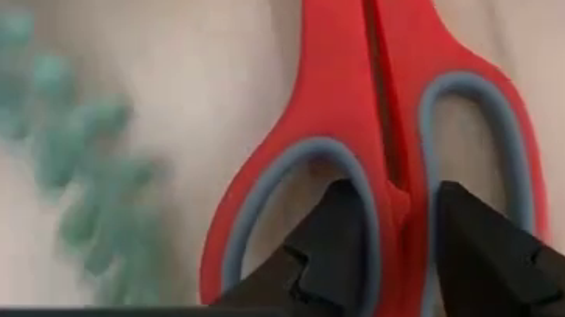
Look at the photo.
Camera distance of the surface at [136, 278] in millimeters? Roughly is fine. Answer in a sentence.
Answer: The depth is 120 mm.
How far away does the surface at [405, 73] sit from the point where this was shot in millimeters? Roughly is fine. Answer in a sentence.
Answer: The surface at [405, 73] sits about 98 mm away.
how far away is the surface at [92, 76] from the camera in this shot
(in millimeters) Roughly is fine. Tell me briefly.
Answer: 124 mm or so.
What's the depth of the surface at [508, 115] in this frame in millimeters? Roughly is fine. Tell me briefly.
Answer: 100 mm, roughly.
Relative to the camera, is the surface at [322, 20] farther off than the surface at [217, 39]? True or false?
Answer: false
